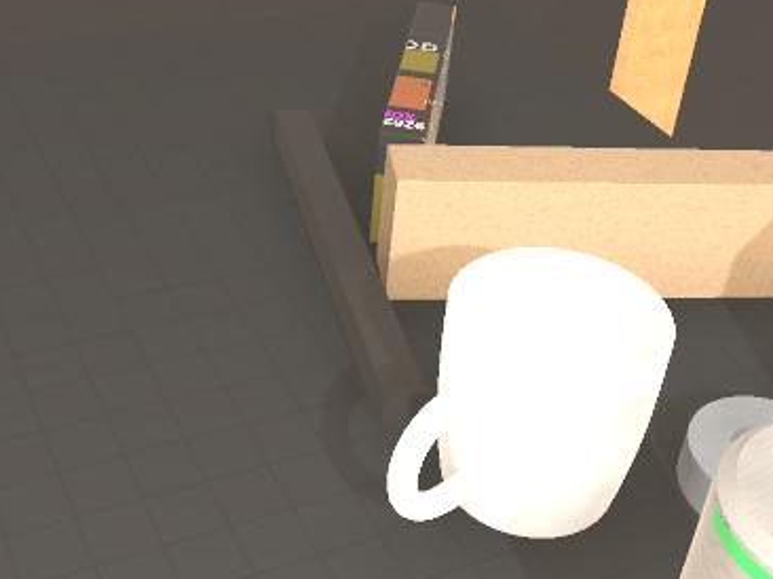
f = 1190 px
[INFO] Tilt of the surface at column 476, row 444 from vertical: 4°
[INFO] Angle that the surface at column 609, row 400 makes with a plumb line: 0°
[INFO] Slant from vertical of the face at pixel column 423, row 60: 90°
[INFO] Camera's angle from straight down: 55°
